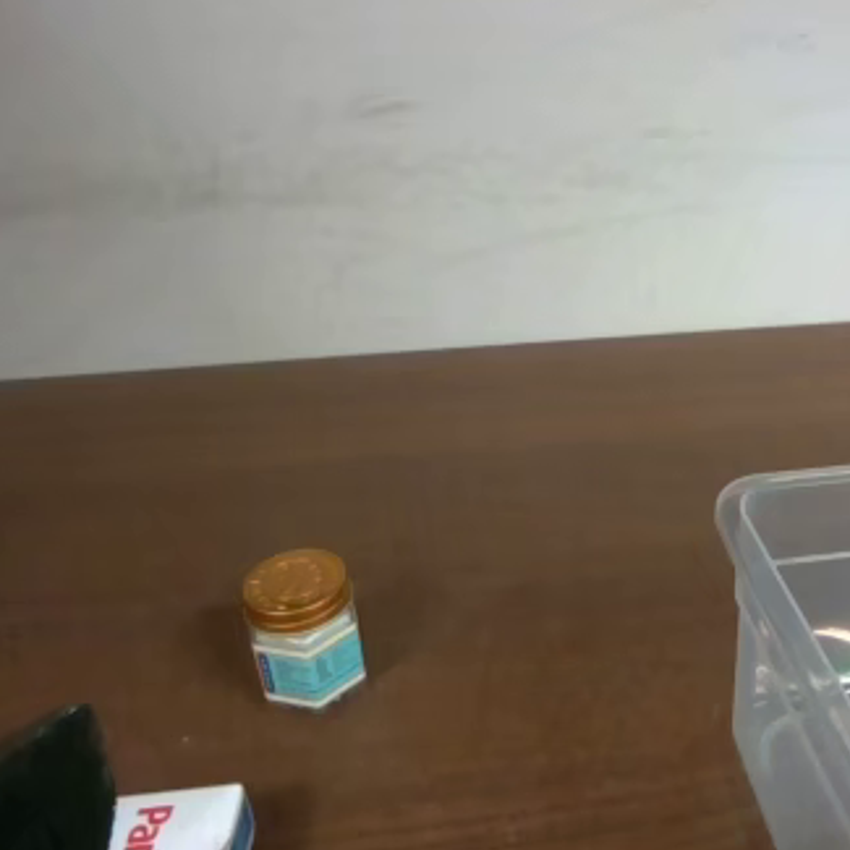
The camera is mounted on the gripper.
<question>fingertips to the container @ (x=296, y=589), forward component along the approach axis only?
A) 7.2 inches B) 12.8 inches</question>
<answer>A</answer>
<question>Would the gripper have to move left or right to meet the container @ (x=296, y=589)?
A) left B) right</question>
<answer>A</answer>
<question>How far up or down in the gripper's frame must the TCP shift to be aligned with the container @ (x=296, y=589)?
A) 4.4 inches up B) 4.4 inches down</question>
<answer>B</answer>
